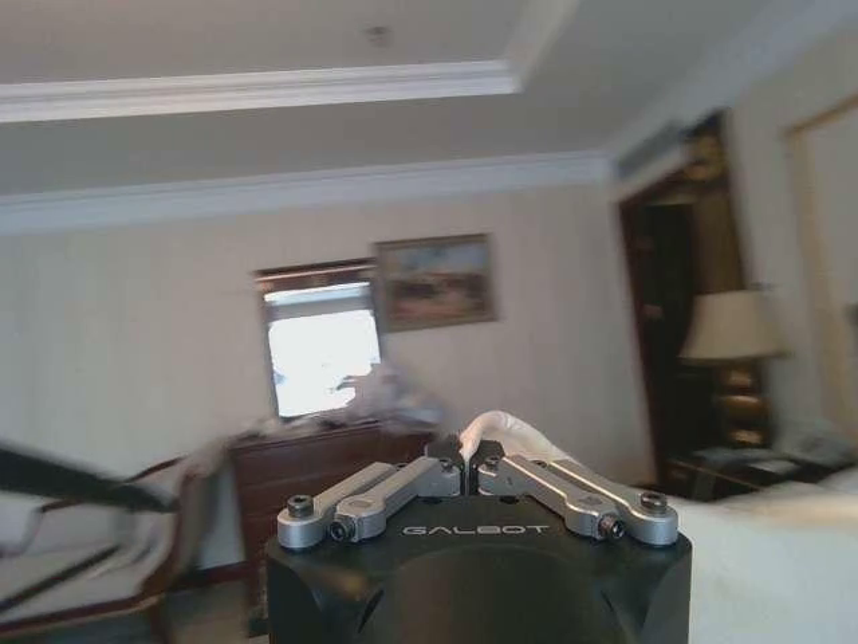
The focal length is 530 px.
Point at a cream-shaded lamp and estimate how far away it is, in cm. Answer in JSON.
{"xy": [732, 328], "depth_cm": 235.7}
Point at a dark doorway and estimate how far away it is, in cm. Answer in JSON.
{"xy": [664, 336], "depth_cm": 362.8}
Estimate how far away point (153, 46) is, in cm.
212.8
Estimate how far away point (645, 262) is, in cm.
367.1
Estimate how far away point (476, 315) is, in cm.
360.5
